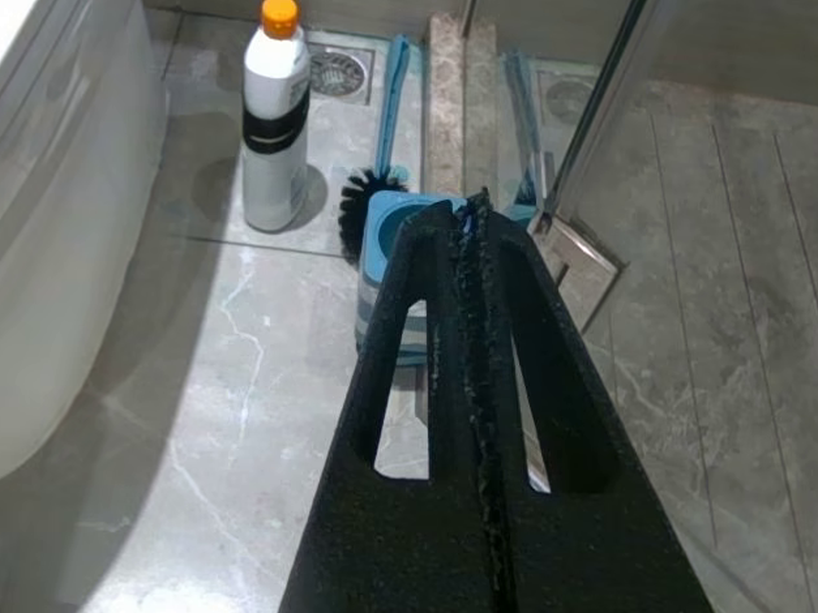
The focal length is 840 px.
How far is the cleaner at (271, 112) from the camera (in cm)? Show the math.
Actual size ≈ 6.3 cm
Edges: (242, 112), (309, 114)
Size in the image = √((309 − 242)² + (114 − 112)²) = 67 px
Depth = focal length × actual size / size in the image = 840 × 6.3 / 67 = 79.0 cm
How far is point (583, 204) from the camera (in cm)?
53.2
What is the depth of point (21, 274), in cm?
62.1
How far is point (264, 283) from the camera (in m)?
0.88
